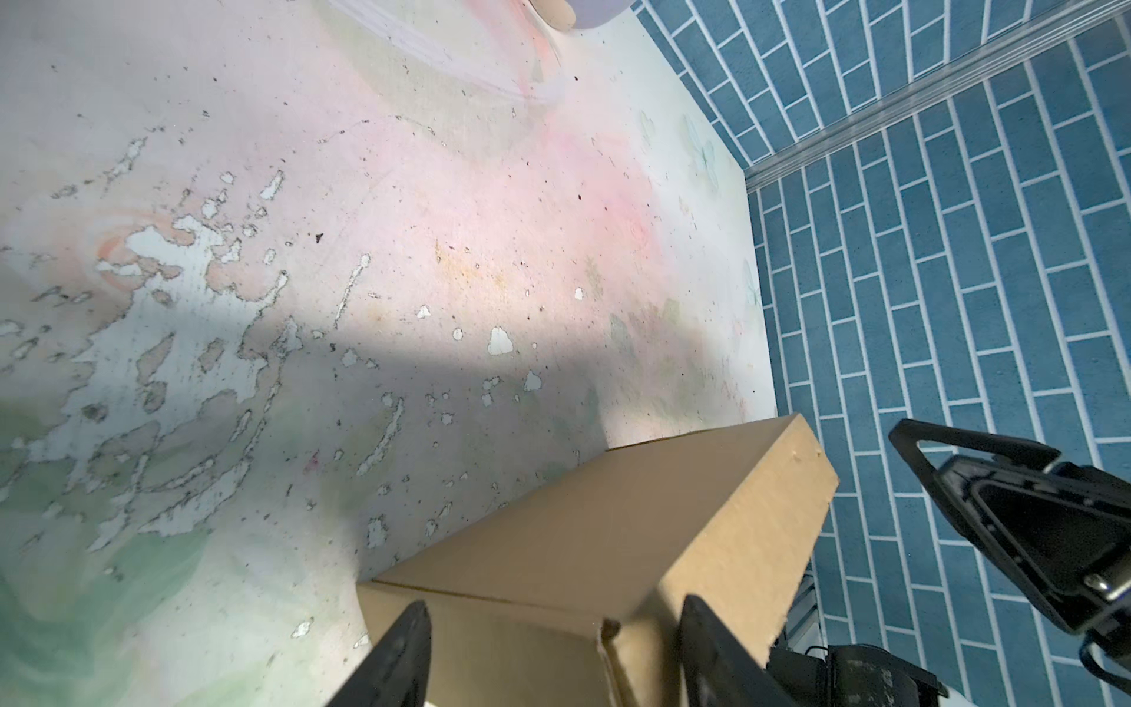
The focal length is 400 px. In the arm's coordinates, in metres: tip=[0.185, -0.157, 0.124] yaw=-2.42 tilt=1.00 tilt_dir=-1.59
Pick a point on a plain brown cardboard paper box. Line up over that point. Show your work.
Plain brown cardboard paper box: at (555, 587)
Where the gripper would land: (546, 616)
Error right in the picture ≈ 0.017 m
Error up in the picture ≈ 0.001 m
Picture right, in the arm's axes = (cos(yaw), sin(yaw)) = (cos(-2.42), sin(-2.42)) = (-0.751, -0.661)
Picture up, in the arm's axes = (-sin(yaw), cos(yaw)) = (0.661, -0.751)
Move = error right × picture right + error up × picture up = 0.017 × (-0.751, -0.661) + 0.001 × (0.661, -0.751) = (-0.012, -0.012) m
Goal = tip + move = (0.185, -0.157) + (-0.012, -0.012) = (0.173, -0.169) m
Distance to move = √((-0.012)² + (-0.012)²) = 0.017 m
Lined up before the move (within 0.02 m)? 0.017 < 0.02, so yes
